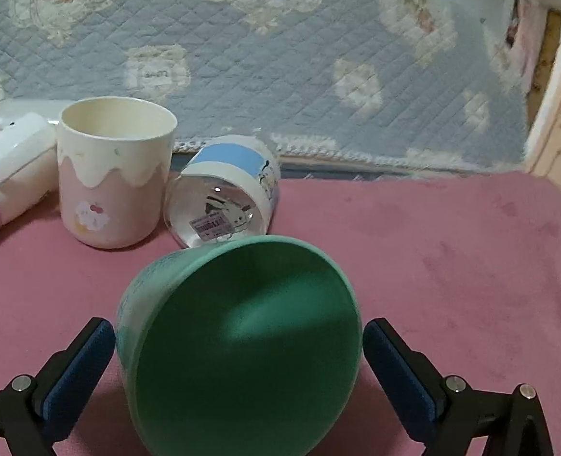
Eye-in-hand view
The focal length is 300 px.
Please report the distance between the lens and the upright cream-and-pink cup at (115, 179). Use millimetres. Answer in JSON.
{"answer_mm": 155}
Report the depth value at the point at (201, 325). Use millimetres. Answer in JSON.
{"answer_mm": 121}
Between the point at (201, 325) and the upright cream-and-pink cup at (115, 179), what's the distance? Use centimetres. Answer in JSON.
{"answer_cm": 10.2}
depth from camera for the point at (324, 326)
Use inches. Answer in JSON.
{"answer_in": 4.5}
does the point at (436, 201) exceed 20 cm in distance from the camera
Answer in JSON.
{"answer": true}
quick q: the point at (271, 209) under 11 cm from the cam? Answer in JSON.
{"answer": false}
